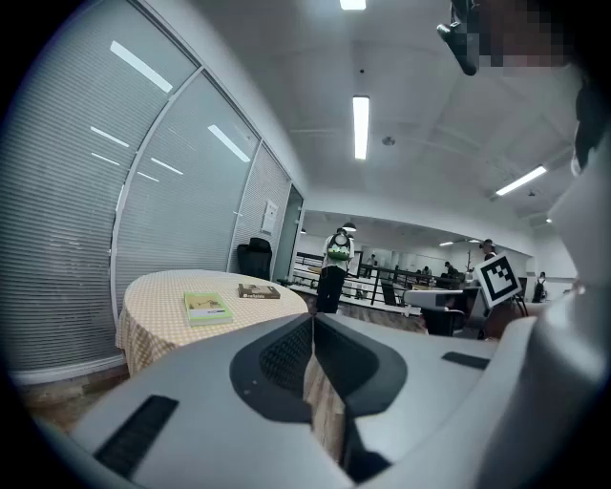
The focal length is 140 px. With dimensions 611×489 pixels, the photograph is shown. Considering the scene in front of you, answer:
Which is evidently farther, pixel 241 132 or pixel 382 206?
pixel 382 206

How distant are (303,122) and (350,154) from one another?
47.36 inches

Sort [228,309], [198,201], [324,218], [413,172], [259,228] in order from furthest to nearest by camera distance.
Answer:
[324,218] → [413,172] → [259,228] → [198,201] → [228,309]

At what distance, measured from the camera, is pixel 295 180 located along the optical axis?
2758 mm

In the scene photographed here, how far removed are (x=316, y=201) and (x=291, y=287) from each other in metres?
2.24

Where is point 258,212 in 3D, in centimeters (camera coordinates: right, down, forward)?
(-66.2, -41.6, 186.4)

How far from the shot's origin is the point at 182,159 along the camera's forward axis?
79.7cm

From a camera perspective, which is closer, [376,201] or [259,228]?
[259,228]

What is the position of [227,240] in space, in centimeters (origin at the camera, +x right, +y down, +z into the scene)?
(-85.7, -3.3, 143.6)

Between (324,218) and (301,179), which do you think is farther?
(324,218)

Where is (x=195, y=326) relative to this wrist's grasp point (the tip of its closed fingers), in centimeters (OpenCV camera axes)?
(-38.1, 22.3, 25.9)

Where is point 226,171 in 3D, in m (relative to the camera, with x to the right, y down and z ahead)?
(-0.801, -0.716, 1.239)

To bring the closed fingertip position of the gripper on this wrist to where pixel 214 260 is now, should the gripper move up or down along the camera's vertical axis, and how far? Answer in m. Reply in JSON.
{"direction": "down", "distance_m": 0.117}

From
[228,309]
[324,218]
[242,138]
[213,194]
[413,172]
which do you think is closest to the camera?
[228,309]

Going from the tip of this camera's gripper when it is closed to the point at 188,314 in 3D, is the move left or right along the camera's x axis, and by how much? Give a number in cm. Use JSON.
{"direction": "left", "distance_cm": 41.3}

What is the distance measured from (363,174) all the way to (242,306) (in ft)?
12.35

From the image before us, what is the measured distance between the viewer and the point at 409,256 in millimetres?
4000

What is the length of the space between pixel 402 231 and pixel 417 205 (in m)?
1.43

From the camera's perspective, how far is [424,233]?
393.5 cm

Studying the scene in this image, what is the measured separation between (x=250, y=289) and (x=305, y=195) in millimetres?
3029

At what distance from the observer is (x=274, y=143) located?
6.022 ft

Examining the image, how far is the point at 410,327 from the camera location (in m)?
2.08

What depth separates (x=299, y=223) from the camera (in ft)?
11.24

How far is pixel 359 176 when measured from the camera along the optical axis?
3315 millimetres

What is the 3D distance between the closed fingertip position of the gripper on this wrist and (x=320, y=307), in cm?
221.6

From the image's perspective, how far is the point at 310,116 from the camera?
212.8 centimetres

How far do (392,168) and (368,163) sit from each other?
2.007 feet
